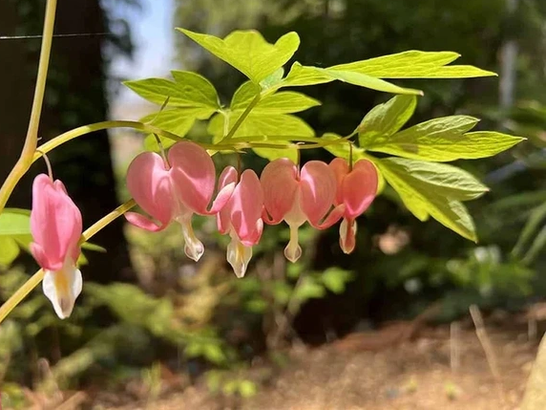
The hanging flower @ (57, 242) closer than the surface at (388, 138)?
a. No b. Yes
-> b. Yes
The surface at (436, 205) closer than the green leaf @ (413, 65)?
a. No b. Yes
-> a. No
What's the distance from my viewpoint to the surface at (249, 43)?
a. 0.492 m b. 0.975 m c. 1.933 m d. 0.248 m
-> d. 0.248 m
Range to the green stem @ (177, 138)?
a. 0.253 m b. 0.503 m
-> a. 0.253 m
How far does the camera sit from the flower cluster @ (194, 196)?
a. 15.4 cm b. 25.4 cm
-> b. 25.4 cm
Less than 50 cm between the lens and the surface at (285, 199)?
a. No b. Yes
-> b. Yes
